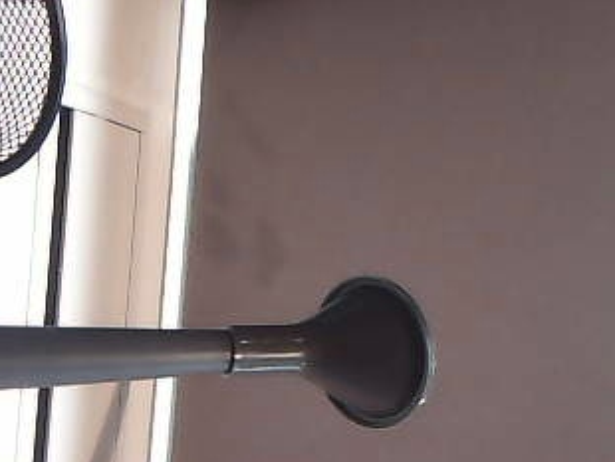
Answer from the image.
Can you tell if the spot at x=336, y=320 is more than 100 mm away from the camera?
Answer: yes
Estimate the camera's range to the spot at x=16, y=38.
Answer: 372 mm
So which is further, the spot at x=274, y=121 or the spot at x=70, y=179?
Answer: the spot at x=274, y=121
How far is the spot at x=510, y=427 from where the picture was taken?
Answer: 586 mm
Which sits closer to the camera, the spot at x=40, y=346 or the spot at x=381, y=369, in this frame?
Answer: the spot at x=40, y=346
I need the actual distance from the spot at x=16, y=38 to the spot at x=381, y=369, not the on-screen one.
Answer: 192 mm
